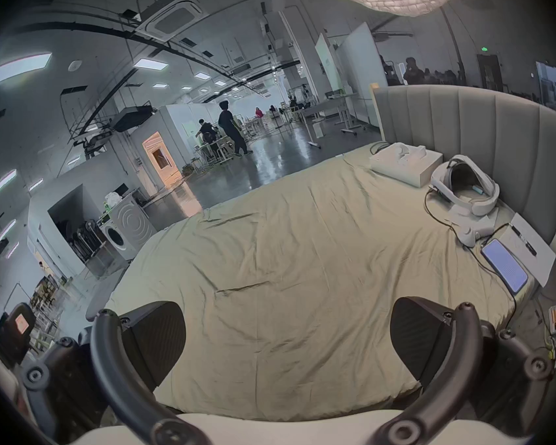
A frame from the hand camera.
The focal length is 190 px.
What depth would a depth sensor at the camera report for the spot at pixel (185,282) (inches)? A rough figure will do.
27 inches
Report the depth value at the spot at pixel (172,196). Answer in inches. A rough figure will do.
200 inches
How far back from the lens is the spot at pixel (409,141) (inches)? A rough figure will do.
29 inches
Estimate the extra distance from the camera to the spot at pixel (131,195) compared with the spot at pixel (365,300). Answer in inches. A rough figure will do.
78 inches
how far behind the spot at pixel (422,255), depth-wise, is the spot at pixel (277,252) (inches)? A rough figure will do.
10 inches
The spot at pixel (409,141) and the spot at pixel (422,255): distance (inches)? A rough figure will do.
27 inches
How much is the distance from the spot at pixel (277,252) to the spot at pixel (172,196) (inches)? A rough figure will do.
219 inches
